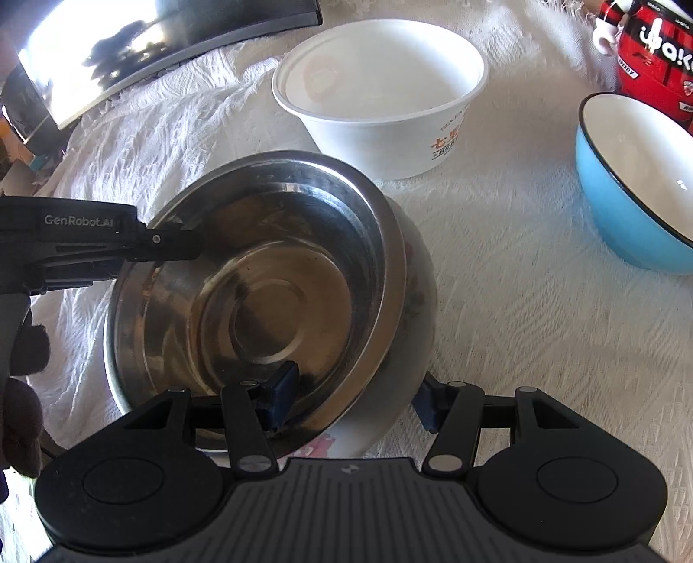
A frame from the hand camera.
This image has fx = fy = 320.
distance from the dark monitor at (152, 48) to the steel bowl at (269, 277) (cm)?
approximately 40.6 centimeters

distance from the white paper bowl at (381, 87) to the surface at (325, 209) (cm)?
approximately 16.5 centimeters

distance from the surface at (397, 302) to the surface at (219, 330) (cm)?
approximately 10.1 centimeters

